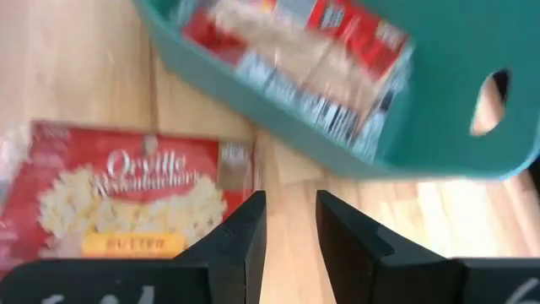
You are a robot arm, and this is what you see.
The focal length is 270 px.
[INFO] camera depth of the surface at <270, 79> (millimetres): 210
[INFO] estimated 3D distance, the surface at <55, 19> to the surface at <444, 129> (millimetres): 330
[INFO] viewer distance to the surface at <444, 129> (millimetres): 216
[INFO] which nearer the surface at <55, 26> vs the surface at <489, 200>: surface at <55, 26>
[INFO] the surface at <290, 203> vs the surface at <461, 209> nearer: surface at <290, 203>
